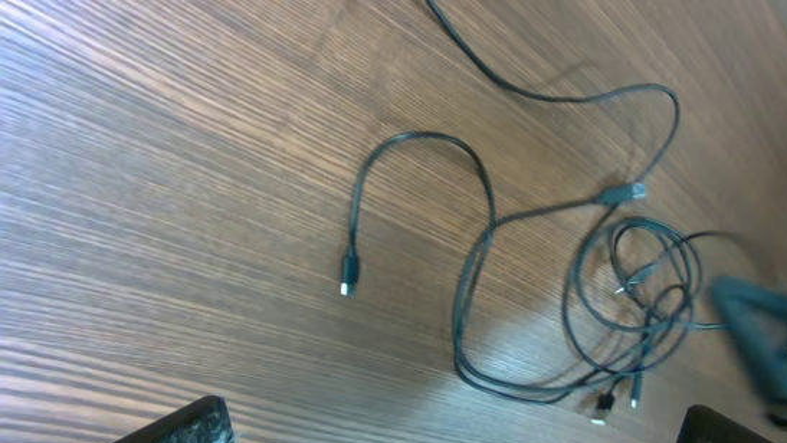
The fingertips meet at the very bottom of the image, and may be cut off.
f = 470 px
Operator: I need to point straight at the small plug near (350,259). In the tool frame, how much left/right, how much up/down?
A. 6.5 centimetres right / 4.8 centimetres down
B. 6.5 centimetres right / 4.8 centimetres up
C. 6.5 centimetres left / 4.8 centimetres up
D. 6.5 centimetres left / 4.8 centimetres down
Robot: D
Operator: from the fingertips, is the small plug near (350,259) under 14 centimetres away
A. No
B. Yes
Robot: A
